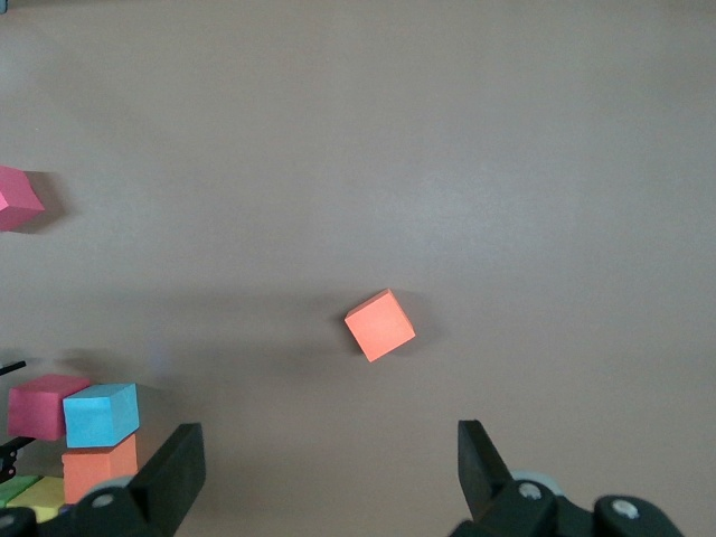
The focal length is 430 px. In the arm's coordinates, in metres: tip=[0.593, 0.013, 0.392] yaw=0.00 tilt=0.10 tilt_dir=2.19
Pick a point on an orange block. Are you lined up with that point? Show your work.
Orange block: at (378, 323)
Going straight down, the gripper lands at: (366, 312)
Offset right in the picture ≈ 0.014 m
Offset up in the picture ≈ -0.014 m
Picture right, in the arm's axes = (cos(yaw), sin(yaw)) = (cos(0.00), sin(0.00)) = (1.000, 0.000)
Picture up, in the arm's axes = (-sin(yaw), cos(yaw)) = (0.000, 1.000)
Move = offset right × picture right + offset up × picture up = 0.014 × (1.000, 0.000) + (-0.014) × (0.000, 1.000) = (0.014, -0.014) m
Goal = tip + move = (0.593, 0.013) + (0.014, -0.014) = (0.607, -0.001) m
Distance to move = √(0.014² + (-0.014)²) = 0.01980 m
Lined up (within 0.02 m)? 0.01980 < 0.02, so yes
